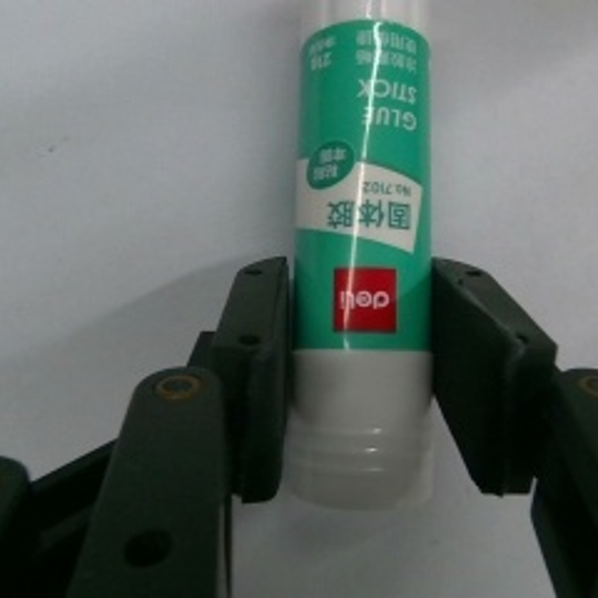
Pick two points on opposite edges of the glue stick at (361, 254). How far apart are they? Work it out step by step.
Real size ≈ 2.2 cm
Opposite edges: (297, 254), (429, 254)
Apparent size = 429 − 297 = 132 px
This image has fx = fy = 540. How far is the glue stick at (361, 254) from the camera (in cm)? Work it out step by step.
Depth = focal length × real size / apparent size = 540 × 2.2 / 132 = 9.0 cm
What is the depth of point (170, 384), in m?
0.070
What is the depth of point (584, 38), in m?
0.128
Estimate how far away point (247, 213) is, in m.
0.113
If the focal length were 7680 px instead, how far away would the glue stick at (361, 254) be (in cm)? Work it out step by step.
Depth = focal length × real size / apparent size = 7680 × 2.2 / 132 = 128.0 cm
